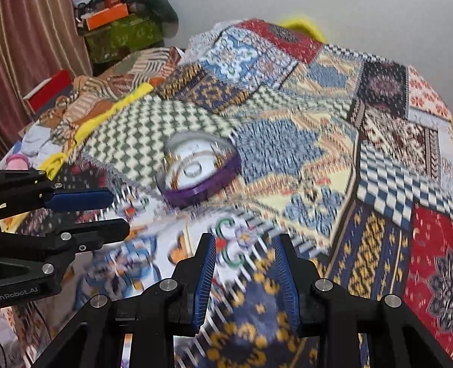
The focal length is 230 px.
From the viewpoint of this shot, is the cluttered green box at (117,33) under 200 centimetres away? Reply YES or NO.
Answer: YES
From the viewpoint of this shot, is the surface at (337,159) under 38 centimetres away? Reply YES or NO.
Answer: YES
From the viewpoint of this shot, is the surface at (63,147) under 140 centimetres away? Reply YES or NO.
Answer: YES
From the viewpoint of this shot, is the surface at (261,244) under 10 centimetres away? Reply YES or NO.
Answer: NO
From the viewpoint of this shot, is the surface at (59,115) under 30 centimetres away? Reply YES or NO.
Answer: NO
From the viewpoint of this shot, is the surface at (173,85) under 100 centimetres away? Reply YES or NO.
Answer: YES
